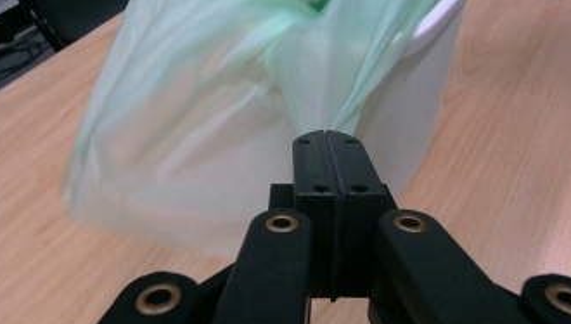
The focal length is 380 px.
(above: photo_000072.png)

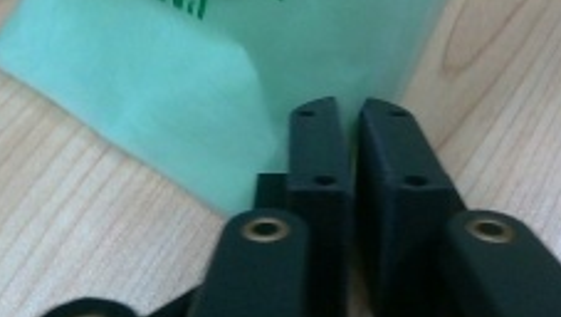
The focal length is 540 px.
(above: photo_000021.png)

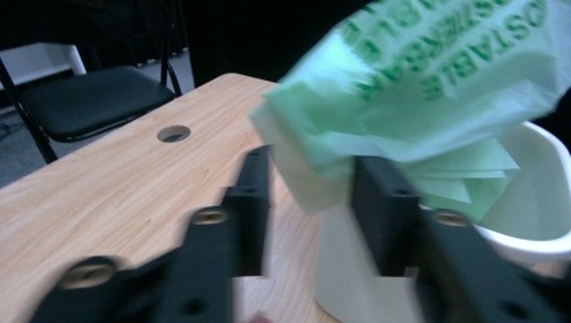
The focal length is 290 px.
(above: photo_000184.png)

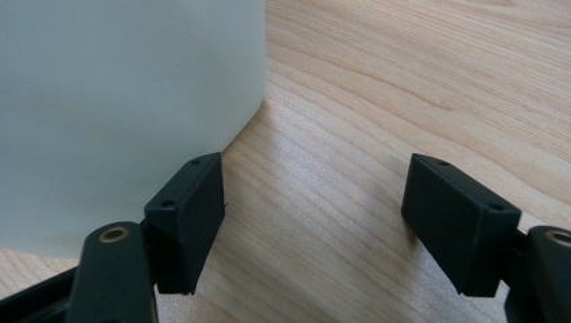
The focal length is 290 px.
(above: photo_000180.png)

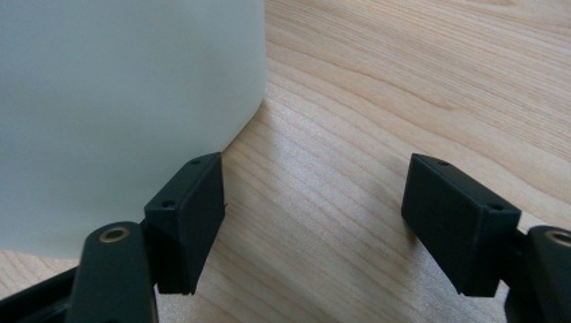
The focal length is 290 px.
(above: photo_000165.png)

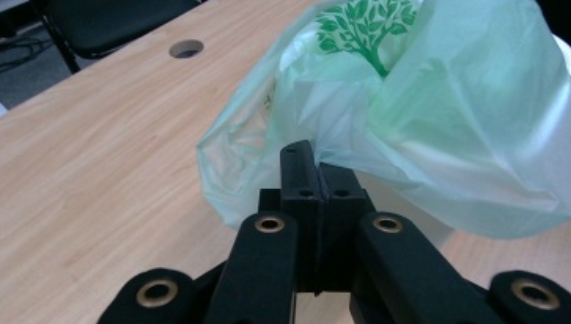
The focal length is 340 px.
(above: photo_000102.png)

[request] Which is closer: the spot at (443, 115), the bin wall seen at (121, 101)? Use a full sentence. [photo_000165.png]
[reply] Depth-wise, of the spot at (443, 115) and the bin wall seen at (121, 101), the nearer is the bin wall seen at (121, 101).
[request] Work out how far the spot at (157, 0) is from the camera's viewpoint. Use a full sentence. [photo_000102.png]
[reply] The spot at (157, 0) lies at roughly 98.0 cm from the camera.
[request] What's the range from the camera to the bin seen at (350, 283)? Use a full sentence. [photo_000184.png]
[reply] The camera sees the bin seen at (350, 283) at a depth of 20.5 cm.
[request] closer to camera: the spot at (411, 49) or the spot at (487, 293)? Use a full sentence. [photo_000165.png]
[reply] In the depth comparison of the spot at (411, 49) and the spot at (487, 293), the closer one is the spot at (487, 293).
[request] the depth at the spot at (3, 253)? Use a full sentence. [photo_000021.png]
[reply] The depth of the spot at (3, 253) is 11.7 cm.
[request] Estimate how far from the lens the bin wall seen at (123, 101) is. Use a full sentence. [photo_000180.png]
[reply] The range from the camera to the bin wall seen at (123, 101) is 7.0 cm.
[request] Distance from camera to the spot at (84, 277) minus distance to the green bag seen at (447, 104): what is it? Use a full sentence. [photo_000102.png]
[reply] From the camera, the spot at (84, 277) is more distant than the green bag seen at (447, 104) by 16.5 cm.
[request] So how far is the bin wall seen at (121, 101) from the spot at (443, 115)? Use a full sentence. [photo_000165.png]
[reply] The distance separating the bin wall seen at (121, 101) and the spot at (443, 115) is roughly 12.4 cm.
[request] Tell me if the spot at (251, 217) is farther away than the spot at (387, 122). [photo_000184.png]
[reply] No
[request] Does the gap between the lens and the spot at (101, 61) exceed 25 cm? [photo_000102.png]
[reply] Yes
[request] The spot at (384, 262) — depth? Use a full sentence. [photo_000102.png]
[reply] The z-distance from the camera to the spot at (384, 262) is 6.2 cm.
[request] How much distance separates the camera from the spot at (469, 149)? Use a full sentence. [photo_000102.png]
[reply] The estimated depth of the spot at (469, 149) from the camera is 10.4 cm.
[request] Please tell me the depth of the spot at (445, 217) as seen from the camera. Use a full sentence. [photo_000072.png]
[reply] Relative to the camera, the spot at (445, 217) sits at a depth of 26.2 cm.
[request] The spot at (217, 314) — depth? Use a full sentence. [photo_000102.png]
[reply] Measured from the camera, the spot at (217, 314) is 5.0 cm away.
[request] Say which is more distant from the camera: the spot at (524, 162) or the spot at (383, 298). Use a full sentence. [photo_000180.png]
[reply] Comparing the spot at (524, 162) with the spot at (383, 298), the object at greater depth is the spot at (524, 162).
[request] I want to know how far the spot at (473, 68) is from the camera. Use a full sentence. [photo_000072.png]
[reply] The distance between the lens and the spot at (473, 68) is 35.2 cm.
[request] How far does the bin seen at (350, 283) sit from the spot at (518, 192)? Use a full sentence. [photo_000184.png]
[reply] The actual distance between the spot at (518, 192) and the bin seen at (350, 283) is close to 12.5 cm.
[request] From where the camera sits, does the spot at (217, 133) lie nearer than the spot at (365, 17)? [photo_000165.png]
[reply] Yes
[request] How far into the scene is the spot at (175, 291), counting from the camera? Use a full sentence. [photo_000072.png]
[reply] The z-distance from the camera to the spot at (175, 291) is 5.7 cm.
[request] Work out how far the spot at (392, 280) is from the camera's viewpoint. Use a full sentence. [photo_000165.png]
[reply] Seen from the camera, the spot at (392, 280) lies at a depth of 9.5 cm.
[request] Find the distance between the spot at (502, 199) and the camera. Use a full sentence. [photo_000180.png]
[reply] The range from the camera to the spot at (502, 199) is 6.8 cm.
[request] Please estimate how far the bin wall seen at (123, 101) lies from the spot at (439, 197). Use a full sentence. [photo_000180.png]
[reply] distance from the bin wall seen at (123, 101) to the spot at (439, 197) is roughly 8.4 cm
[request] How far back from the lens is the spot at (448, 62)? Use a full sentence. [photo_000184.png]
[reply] Judging by eye, the spot at (448, 62) is 11.1 cm from the camera.
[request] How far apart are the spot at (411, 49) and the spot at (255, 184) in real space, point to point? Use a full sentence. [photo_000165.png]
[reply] The distance from the spot at (411, 49) to the spot at (255, 184) is 10.7 cm.
